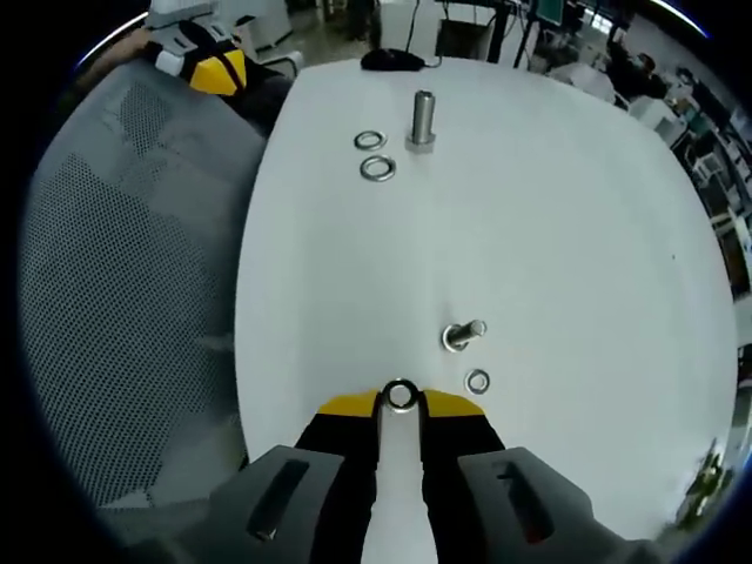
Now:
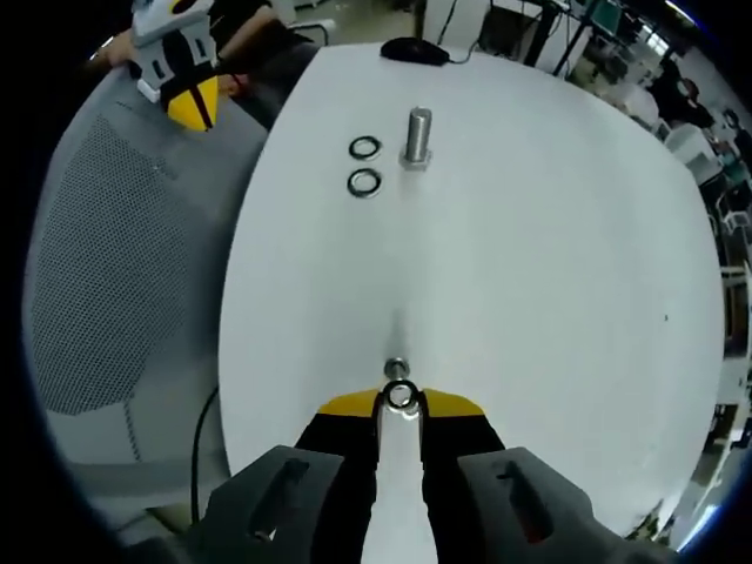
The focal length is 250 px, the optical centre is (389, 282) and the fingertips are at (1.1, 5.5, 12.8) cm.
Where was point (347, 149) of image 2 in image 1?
[352, 143]
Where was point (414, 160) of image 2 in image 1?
[421, 142]
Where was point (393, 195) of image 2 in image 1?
[404, 177]
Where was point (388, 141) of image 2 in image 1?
[389, 132]
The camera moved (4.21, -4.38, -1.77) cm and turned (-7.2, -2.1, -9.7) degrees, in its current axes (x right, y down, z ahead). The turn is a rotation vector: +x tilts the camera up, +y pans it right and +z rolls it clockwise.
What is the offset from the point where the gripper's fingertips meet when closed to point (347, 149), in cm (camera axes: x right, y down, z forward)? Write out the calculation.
Match in image 1: (352, 143)
Lens distortion: too large to triangulate
Estimated depth ≈ 24.5 cm
Right of the camera ≈ -4.7 cm
Down from the camera ≈ -14.7 cm
Offset = (right, down, depth) − fingertips = (-4.7, -14.7, 24.5) − (1.1, 5.5, 12.8) = (-5.8, -20.2, 11.7) cm
Between the fingers? no
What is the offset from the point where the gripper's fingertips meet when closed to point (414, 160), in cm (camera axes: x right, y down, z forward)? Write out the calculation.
Match in image 1: (421, 142)
Lens distortion: too large to triangulate
Estimated depth ≈ 22.7 cm
Right of the camera ≈ 2.4 cm
Down from the camera ≈ -12.2 cm
Offset = (right, down, depth) − fingertips = (2.4, -12.2, 22.7) − (1.1, 5.5, 12.8) = (1.3, -17.7, 9.9) cm
Between the fingers? no
